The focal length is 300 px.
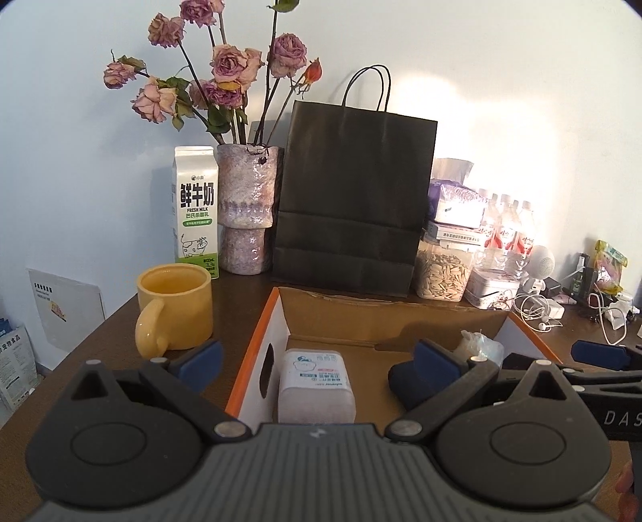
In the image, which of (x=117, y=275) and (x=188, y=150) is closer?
(x=188, y=150)

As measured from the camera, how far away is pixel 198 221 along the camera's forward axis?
469mm

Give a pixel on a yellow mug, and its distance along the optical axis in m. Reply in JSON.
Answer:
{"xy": [174, 306], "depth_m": 0.300}

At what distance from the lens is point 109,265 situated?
68.9 cm

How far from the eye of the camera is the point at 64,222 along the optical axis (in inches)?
25.60

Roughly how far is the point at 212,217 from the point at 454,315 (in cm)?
40.6

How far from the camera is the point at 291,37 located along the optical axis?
0.350 m

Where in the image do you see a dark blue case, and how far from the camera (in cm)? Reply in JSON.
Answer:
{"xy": [401, 381], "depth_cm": 28.8}

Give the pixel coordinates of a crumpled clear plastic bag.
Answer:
(479,345)

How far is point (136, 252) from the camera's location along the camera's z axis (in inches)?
26.46

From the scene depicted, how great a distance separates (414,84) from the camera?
0.514 metres

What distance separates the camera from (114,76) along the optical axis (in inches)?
13.93

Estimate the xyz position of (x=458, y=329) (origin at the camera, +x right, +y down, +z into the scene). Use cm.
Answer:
(19.0, 8.4, 37.1)

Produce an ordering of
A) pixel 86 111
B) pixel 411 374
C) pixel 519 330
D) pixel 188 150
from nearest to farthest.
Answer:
pixel 411 374 < pixel 519 330 < pixel 188 150 < pixel 86 111

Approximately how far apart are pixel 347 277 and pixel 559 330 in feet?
1.529

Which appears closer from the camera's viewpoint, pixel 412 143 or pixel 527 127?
pixel 412 143

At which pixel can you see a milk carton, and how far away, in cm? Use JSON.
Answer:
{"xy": [195, 210], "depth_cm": 45.9}

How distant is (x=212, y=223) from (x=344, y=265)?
9.53 inches

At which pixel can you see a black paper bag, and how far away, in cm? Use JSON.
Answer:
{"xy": [348, 200], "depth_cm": 50.3}

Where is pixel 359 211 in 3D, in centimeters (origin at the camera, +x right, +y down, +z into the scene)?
(6.9, -9.7, 50.7)

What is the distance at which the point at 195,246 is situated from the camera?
480 mm

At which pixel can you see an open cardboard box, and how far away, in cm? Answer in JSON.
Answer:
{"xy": [385, 316], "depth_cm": 36.6}

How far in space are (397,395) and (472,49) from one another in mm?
699
